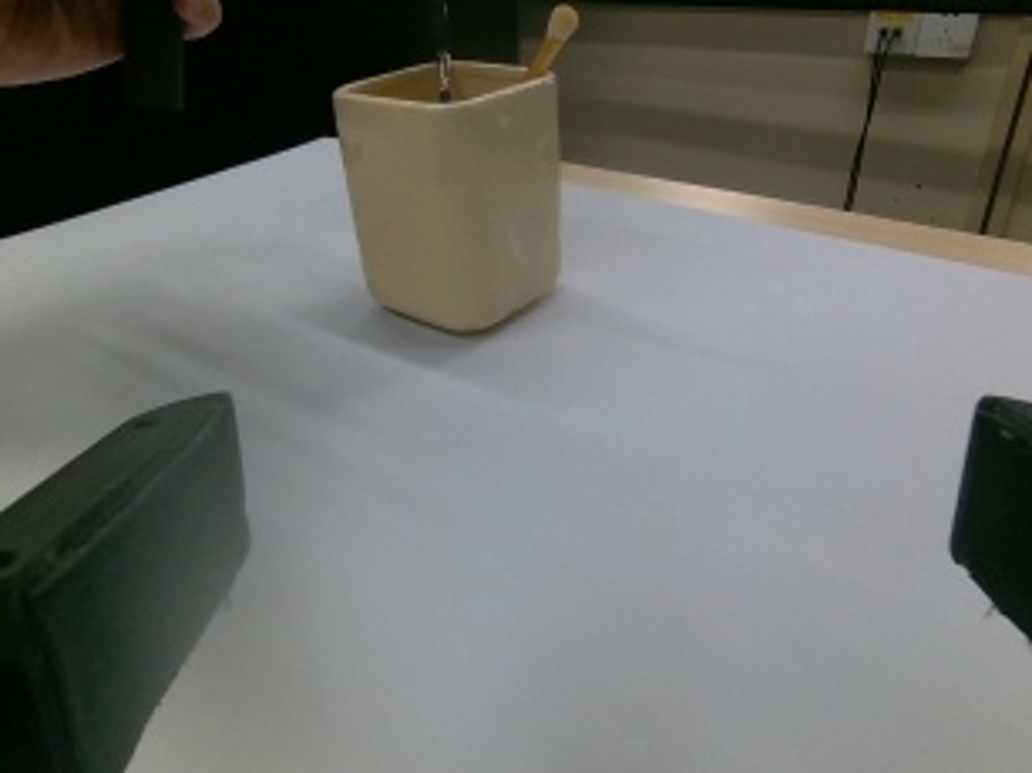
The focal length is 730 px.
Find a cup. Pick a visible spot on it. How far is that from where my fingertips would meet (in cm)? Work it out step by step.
Where the fingertips would meet: pixel (587, 424), depth ≈ 11.2 cm
Cup: pixel (462, 193), depth ≈ 31.0 cm
Ahead = object depth - fingertip depth = 31.0 - 11.2 = 19.8 cm
Right of the fingertips ≈ -3.7 cm
Down from the fingertips ≈ -8.4 cm
Distance = sqrt(ahead^2 + right^2 + down^2) = sqrt(19.8^2 + (-3.7)^2 + (-8.4)^2) = 21.8 cm
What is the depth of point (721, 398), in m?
0.299
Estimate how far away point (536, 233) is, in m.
0.348
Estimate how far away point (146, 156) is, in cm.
89.4
